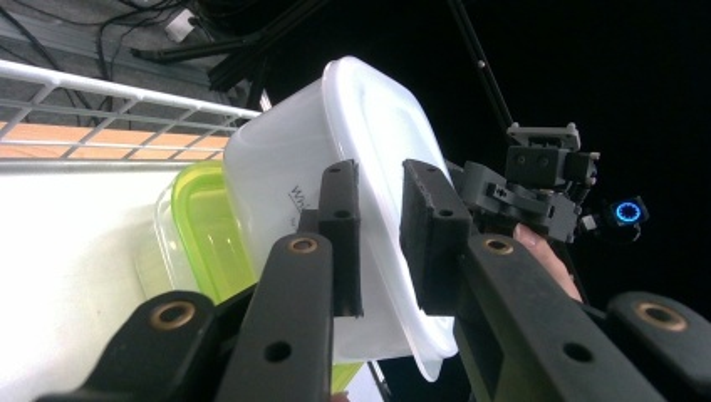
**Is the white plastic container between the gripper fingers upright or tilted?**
The white plastic container appears tilted in the view.

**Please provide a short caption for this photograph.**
Gripper at a white plastic container

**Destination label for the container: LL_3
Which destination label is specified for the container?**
LL_3

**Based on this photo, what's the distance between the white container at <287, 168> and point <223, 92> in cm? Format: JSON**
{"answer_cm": 163.9}

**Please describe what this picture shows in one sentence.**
A black two-fingered gripper is positioned around the rim of a translucent white plastic container, with a bright green-rimmed container beside it, a white wire grid to the left and a second gripper-like device in the dark background.

